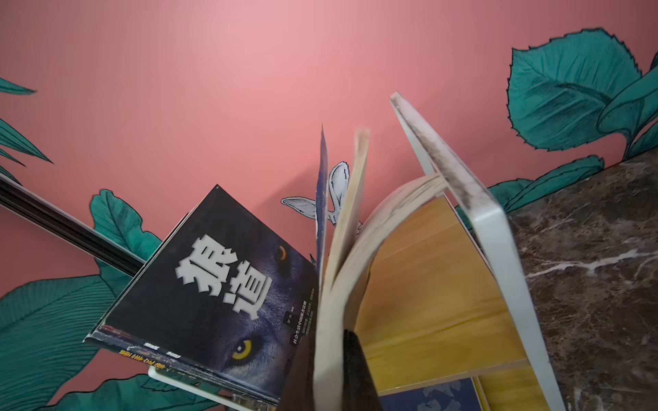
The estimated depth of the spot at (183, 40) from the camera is 35.8cm.
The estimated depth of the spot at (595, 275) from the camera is 33.0cm.
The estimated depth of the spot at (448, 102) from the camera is 38.2cm.
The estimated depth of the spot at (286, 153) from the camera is 45.1cm.
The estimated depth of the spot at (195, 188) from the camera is 50.8cm.
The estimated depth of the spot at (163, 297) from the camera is 19.8cm.
